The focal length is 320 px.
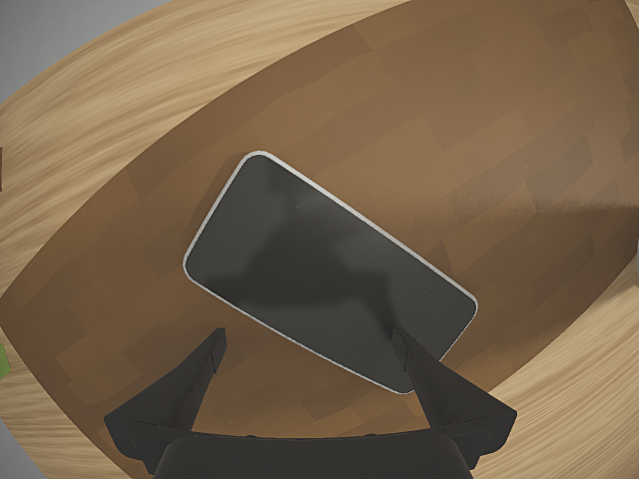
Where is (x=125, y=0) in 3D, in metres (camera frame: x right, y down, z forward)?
(-0.769, -0.947, 0.864)

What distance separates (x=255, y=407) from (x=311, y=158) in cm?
15.5

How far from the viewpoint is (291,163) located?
6.23 inches

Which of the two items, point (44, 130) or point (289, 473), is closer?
point (289, 473)

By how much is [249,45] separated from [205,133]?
0.171 ft

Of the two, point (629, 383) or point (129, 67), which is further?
point (629, 383)

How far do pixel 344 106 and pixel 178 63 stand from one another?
93mm

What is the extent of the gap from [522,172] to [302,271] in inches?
5.76

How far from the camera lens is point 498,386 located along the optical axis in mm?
201

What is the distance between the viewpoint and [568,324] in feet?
0.65

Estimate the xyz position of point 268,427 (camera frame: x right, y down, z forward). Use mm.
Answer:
(-34, 126, 189)

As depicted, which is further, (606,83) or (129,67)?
(606,83)

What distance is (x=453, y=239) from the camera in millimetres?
173

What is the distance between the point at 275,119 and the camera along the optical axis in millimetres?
153

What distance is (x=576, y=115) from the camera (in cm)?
16.5

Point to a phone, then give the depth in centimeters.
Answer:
(322, 272), 16.2 centimeters

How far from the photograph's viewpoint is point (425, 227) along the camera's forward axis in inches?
6.71

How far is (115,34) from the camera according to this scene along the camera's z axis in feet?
0.44
